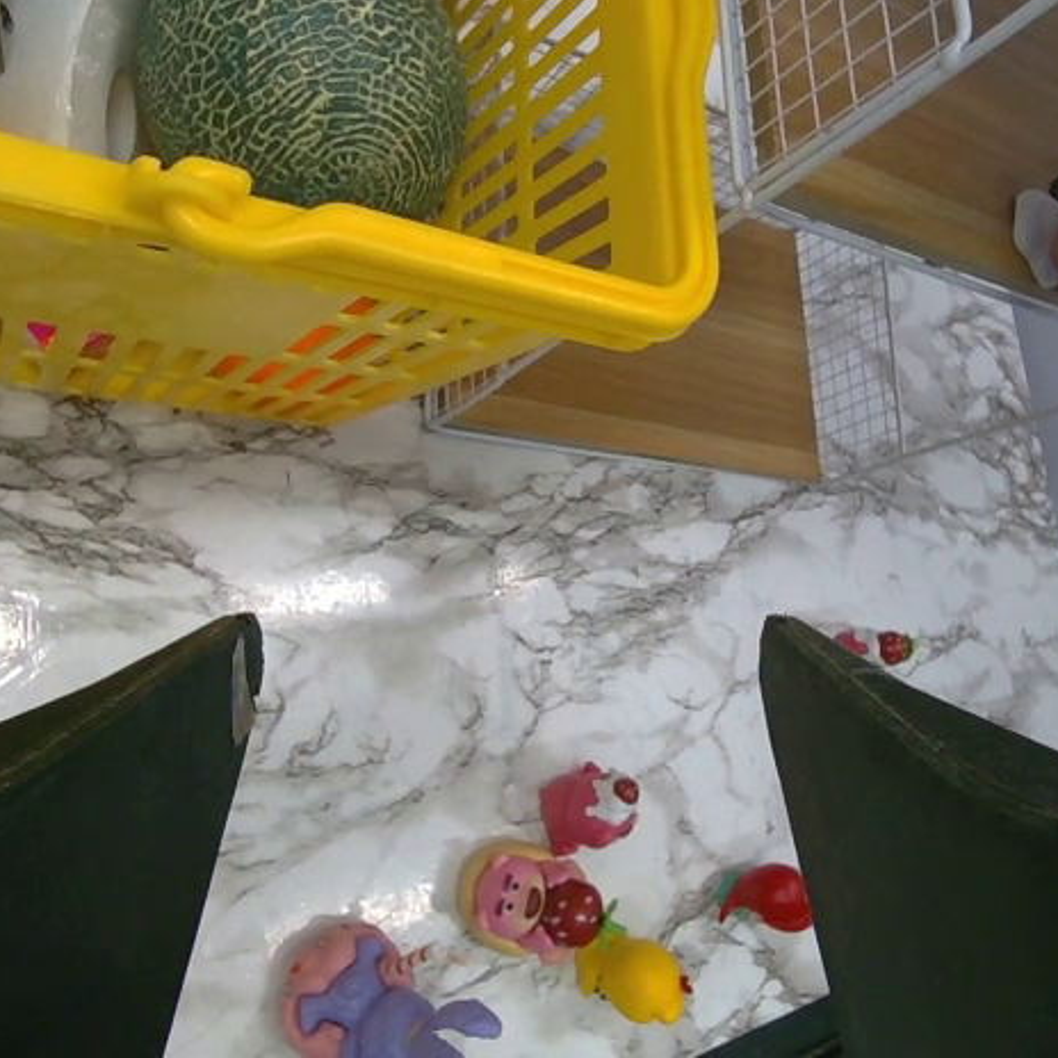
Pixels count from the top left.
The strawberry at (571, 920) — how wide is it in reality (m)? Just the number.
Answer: 0.027
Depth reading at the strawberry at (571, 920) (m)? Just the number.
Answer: 0.415
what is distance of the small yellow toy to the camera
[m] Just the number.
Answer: 0.433
